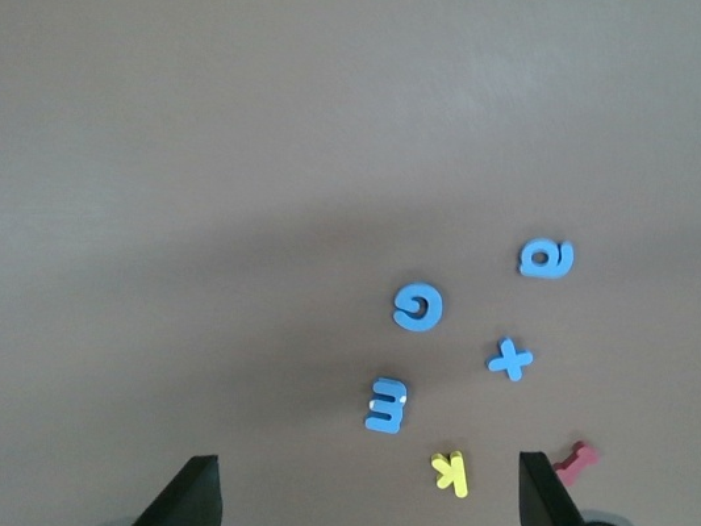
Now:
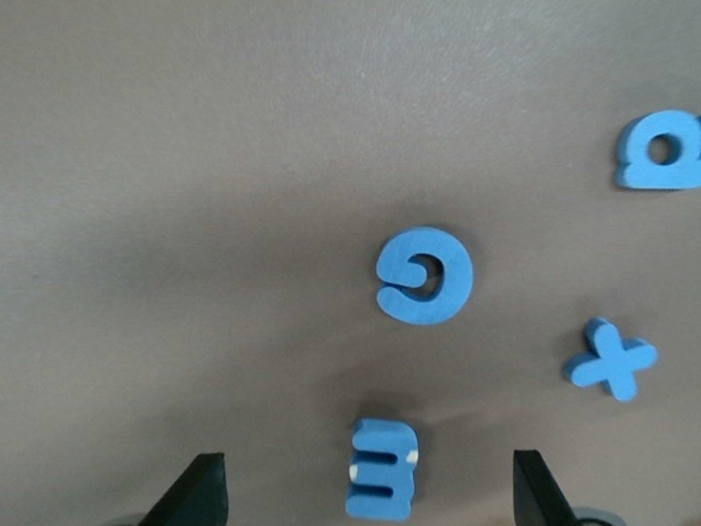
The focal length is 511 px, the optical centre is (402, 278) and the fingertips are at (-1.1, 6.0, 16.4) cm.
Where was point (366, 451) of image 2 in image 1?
[379, 394]
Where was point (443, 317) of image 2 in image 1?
[426, 328]
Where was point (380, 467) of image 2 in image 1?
[386, 403]
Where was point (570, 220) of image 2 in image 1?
[493, 286]
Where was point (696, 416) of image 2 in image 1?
[554, 393]
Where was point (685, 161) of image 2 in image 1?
[550, 265]
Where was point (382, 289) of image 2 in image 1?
[396, 311]
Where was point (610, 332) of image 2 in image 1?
[509, 344]
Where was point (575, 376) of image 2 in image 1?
[490, 365]
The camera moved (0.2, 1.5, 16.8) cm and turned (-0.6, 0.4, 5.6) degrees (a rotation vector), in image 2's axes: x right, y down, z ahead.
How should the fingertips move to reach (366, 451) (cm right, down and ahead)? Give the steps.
Match in image 1: (379, 394)
Lens distortion: small
Corrected for the turn = (379, 394) rotated by (0.6, -0.4, -5.6) degrees = (387, 390)
Parallax in y = 390 - 451 = -61 px
Pixels from centre = 390 - 278 = 112 px
Depth = (focal length * move down - pixels from centre * move ahead) / parallax = (511 * 1.5 - 112 * 16.8) / (-61) = (766.5 - 1881.6) / (-61) = -1115.1 / (-61) = 18.3 cm
Right of the camera = (x - centre x) * depth / focal length = (366 - 402) * 18.3 / 511 = -1.3 cm
Down from the camera = (y - centre y) * depth / focal length = (451 - 278) * 18.3 / 511 = 6.2 cm
From the fingertips = (right, down, depth) - fingertips = (-1.3, 6.2, 18.3) - (-1.1, 6.0, 16.4) = (-0.2, 0.2, 1.9) cm
Would the fingertips close on that exact spot? no
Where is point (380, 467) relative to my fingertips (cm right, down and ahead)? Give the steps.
Match in image 1: (386, 403)
Lens distortion: small
Corrected for the turn = (386, 403) rotated by (0.6, -0.4, -5.6) degrees = (394, 399)
Parallax in y = 399 - 467 = -68 px
Pixels from centre = 399 - 278 = 121 px
Depth = (focal length * move down - pixels from centre * move ahead) / parallax = (511 * 1.5 - 121 * 16.8) / (-68) = (766.5 - 2032.8) / (-68) = -1266.3 / (-68) = 18.6 cm
Right of the camera = (x - centre x) * depth / focal length = (380 - 402) * 18.6 / 511 = -0.8 cm
Down from the camera = (y - centre y) * depth / focal length = (467 - 278) * 18.6 / 511 = 6.9 cm
From the fingertips = (right, down, depth) - fingertips = (-0.8, 6.9, 18.6) - (-1.1, 6.0, 16.4) = (0.3, 0.9, 2.2) cm
Would the fingertips close on that exact spot? no
